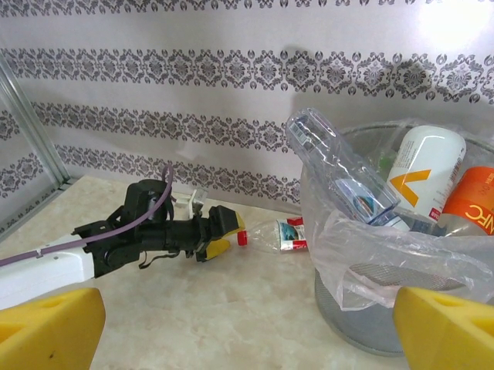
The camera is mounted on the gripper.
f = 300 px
After mirroring the image left-to-right, is the white bottle located at [431, 153] on the right or left side?
left

If you convert top-origin pixel y to y-up coordinates using y' = height - y, which has the larger y', the orange bottle located at [467, 216] or the white bottle located at [431, 153]?
the white bottle

If the robot pushed the red cap located at [242, 240] sideways toward the white bottle located at [431, 153], would it push to the right or left, as seen by the camera?
right

If a robot misplaced the red cap located at [242, 240] onto the orange bottle located at [467, 216]'s location, which direction in the image fixes it, right or left?
left

If you had to point to where the orange bottle located at [467, 216] isn't, would you point right or left of centre?
left

